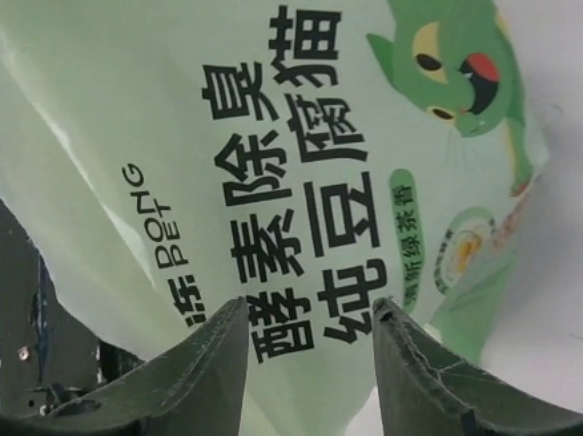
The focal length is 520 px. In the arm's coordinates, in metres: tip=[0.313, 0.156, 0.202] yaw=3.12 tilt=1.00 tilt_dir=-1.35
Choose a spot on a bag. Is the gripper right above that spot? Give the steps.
Bag: at (212, 116)
Where the gripper would land: (327, 307)
Error right in the image ≈ -0.035 m
Error up in the image ≈ 0.061 m
Image right, in the arm's axes = (cos(yaw), sin(yaw)) = (cos(3.12), sin(3.12)) = (-1.000, 0.022)
Image up, in the arm's axes = (-sin(yaw), cos(yaw)) = (-0.022, -1.000)
Move = error right · image right + error up · image up = -0.035 · (-1.000, 0.022) + 0.061 · (-0.022, -1.000) = (0.034, -0.062) m
New position = tip + move = (0.313, 0.156) + (0.034, -0.062) = (0.347, 0.094) m
Length of the move = √(0.034² + (-0.062)²) = 0.071 m
Lined up (within 0.02 m)? 0.071 ≥ 0.02, so no
